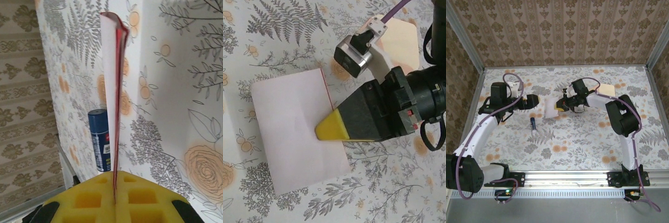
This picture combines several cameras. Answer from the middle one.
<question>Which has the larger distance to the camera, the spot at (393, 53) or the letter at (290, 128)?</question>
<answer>the spot at (393, 53)</answer>
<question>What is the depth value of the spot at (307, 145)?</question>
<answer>26.6 cm</answer>
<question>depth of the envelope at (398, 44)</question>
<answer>54.7 cm</answer>
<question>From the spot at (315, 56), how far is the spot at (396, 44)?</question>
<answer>23.6 cm</answer>
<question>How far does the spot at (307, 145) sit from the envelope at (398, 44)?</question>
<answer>38.1 cm</answer>
